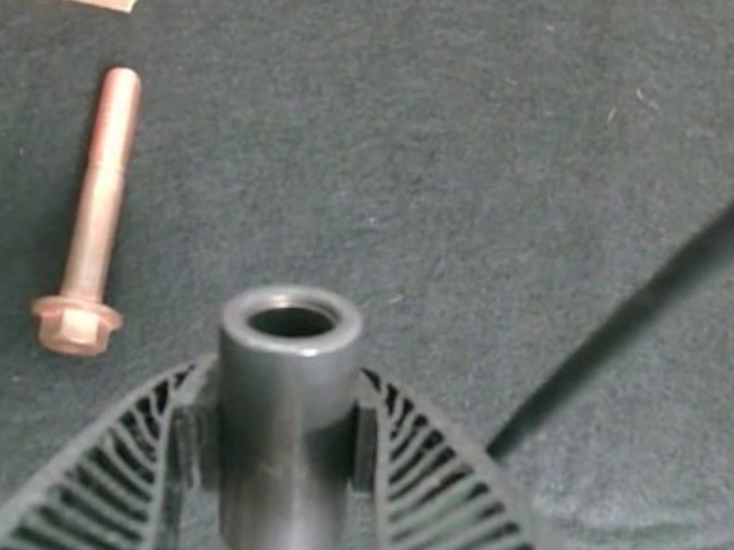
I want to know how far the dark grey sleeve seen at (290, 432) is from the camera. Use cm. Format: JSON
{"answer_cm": 11.4}
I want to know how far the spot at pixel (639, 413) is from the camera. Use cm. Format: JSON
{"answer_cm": 22.6}
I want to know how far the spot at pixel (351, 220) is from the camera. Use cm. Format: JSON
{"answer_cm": 22.0}
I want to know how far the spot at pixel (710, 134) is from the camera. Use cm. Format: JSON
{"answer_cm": 24.9}
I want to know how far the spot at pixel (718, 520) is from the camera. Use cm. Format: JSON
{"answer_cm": 22.4}
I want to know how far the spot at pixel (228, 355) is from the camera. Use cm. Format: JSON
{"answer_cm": 11.4}
